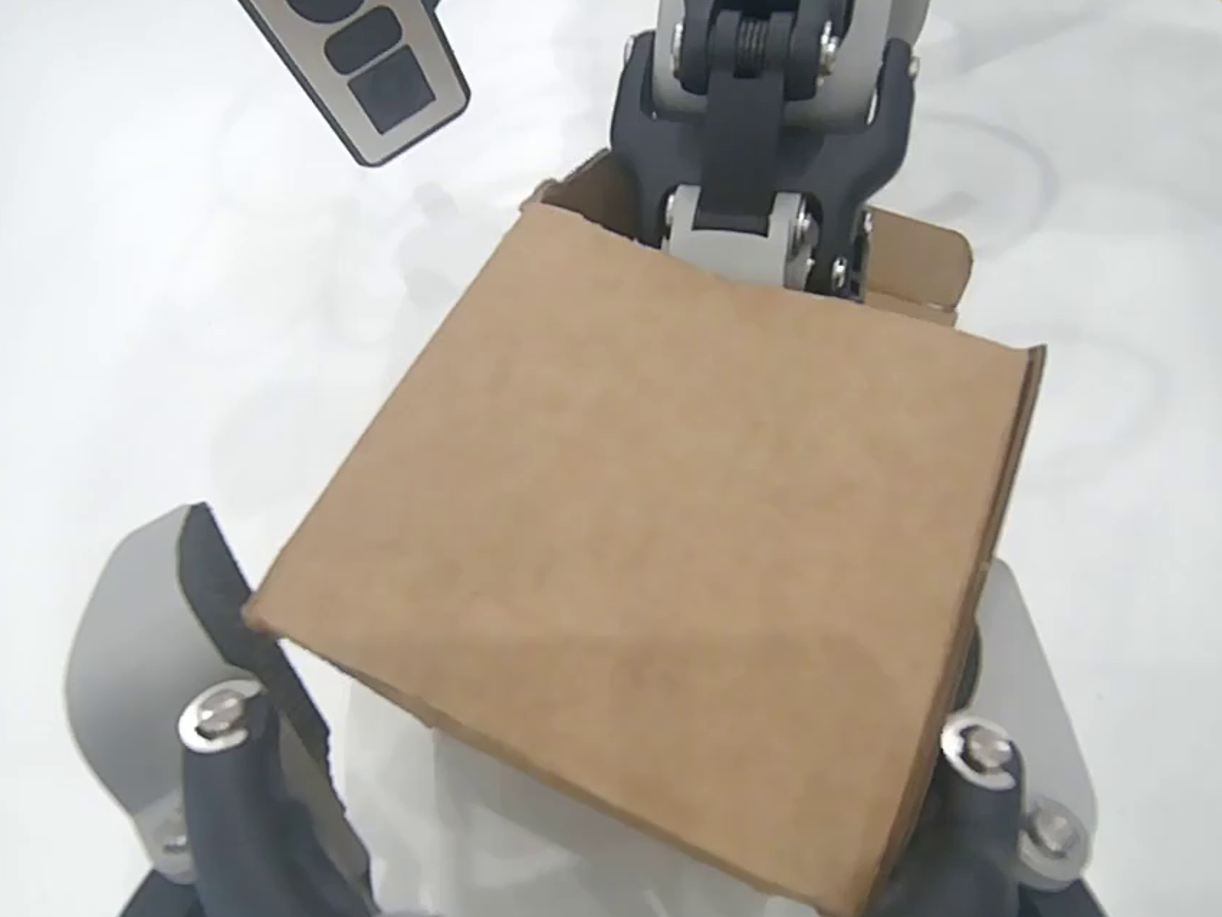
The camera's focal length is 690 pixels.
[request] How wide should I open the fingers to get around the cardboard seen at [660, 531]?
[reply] My estimate is 82 millimetres.
